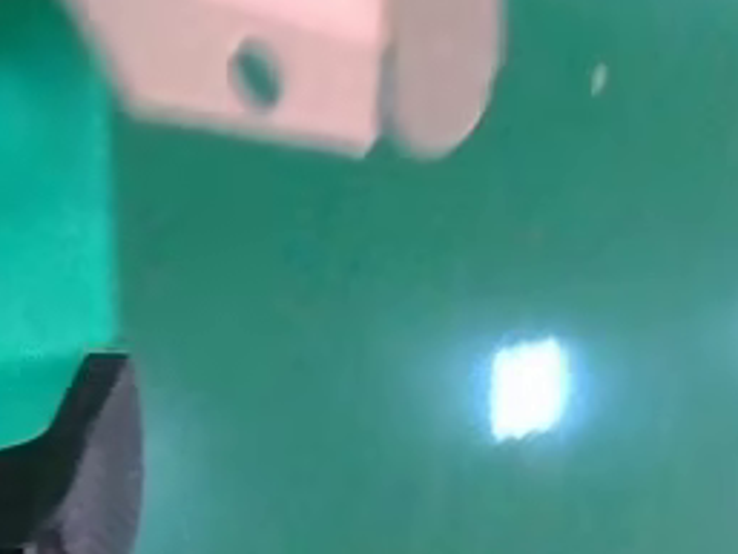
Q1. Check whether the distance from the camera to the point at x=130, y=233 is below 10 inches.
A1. No

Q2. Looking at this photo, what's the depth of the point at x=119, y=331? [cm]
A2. Approximately 43.9 centimetres

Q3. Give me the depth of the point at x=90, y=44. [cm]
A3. Approximately 42.0 centimetres

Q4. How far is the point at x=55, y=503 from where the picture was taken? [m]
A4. Approximately 0.119 metres

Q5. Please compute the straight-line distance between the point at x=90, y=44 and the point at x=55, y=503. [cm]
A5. Approximately 32.2 centimetres

